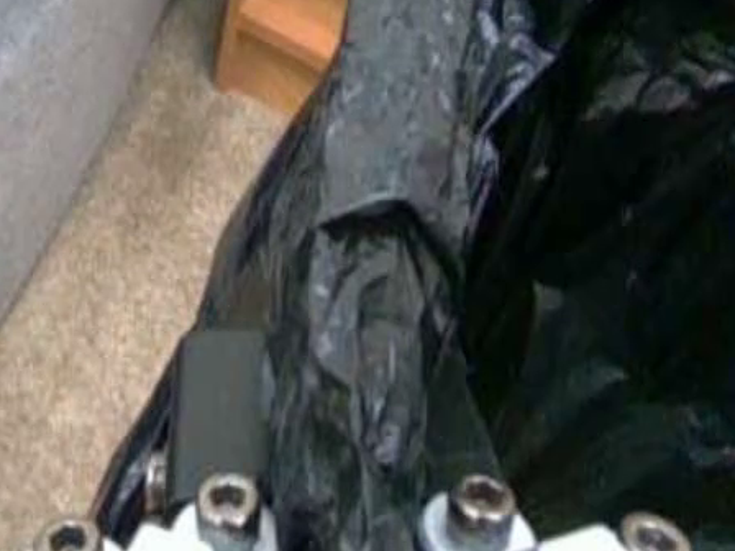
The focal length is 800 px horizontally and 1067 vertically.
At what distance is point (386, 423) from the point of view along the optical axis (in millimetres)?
98

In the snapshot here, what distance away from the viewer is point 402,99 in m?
0.12

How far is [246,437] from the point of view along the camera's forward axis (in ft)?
0.34

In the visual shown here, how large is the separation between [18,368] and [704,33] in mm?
463

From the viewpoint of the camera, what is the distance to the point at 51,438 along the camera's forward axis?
502 mm

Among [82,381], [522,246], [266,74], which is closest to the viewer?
[522,246]

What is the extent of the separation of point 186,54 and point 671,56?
0.66 m

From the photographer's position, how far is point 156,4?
727 millimetres

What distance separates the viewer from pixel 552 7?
163mm

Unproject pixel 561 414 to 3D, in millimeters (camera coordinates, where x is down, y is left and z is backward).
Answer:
(27, -49, -219)

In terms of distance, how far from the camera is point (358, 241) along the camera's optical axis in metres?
0.11

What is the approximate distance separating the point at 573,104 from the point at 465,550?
0.11 m

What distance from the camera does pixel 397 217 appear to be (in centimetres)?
11.0

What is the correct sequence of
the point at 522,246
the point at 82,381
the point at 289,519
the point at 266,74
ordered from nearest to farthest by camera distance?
1. the point at 289,519
2. the point at 522,246
3. the point at 82,381
4. the point at 266,74

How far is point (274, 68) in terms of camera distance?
76.4 centimetres

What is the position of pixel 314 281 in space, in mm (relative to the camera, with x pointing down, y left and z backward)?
(1, 7, -104)

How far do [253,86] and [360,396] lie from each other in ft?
2.30

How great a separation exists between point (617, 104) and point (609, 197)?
0.060 feet

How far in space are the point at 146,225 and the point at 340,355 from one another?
1.869 ft

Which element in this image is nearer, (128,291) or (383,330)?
(383,330)

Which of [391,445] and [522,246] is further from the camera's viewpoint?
[522,246]

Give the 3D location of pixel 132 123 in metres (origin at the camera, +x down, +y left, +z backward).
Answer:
(-0.103, 0.212, -0.703)
